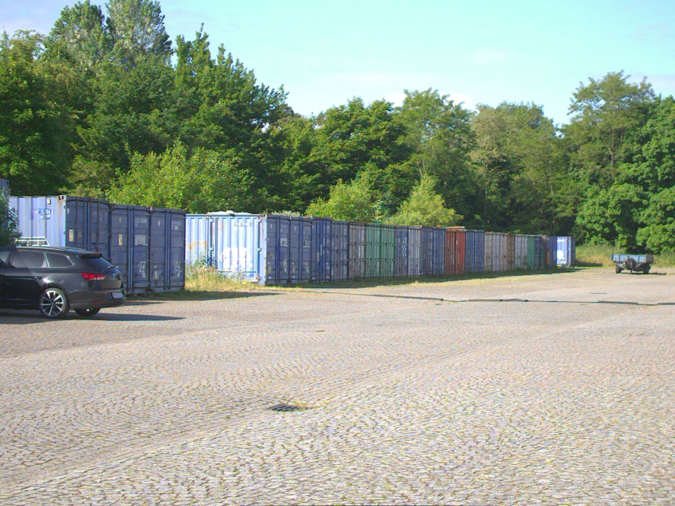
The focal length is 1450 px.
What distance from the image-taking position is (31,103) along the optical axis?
7420 centimetres

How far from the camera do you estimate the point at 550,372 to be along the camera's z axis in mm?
18523

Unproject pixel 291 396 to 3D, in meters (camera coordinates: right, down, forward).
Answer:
(-0.51, 1.56, 15.76)

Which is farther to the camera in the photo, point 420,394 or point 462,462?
point 420,394

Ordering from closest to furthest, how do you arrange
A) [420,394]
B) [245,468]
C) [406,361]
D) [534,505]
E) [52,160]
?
[534,505], [245,468], [420,394], [406,361], [52,160]

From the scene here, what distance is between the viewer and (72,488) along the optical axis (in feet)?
31.2

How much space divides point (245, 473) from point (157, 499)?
1184mm

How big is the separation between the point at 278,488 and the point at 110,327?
18507mm

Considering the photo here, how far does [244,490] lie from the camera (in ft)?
30.7

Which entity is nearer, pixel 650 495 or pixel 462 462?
pixel 650 495

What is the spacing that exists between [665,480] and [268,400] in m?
6.47

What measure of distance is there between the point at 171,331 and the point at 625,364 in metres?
10.1

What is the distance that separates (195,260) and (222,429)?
104 feet

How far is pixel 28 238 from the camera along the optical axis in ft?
109

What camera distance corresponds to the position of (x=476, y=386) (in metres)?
16.8

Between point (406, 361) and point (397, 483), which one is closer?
point (397, 483)

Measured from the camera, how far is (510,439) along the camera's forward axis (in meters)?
11.8

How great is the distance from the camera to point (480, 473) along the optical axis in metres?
9.82

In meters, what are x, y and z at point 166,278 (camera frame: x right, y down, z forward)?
(-5.01, 0.73, 42.39)

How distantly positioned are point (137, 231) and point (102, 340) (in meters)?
16.3

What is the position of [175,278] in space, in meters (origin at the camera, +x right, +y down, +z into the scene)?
(-4.81, 0.74, 43.03)

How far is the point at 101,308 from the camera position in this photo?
2898 cm

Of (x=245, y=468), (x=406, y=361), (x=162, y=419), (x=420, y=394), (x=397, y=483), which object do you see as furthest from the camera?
(x=406, y=361)
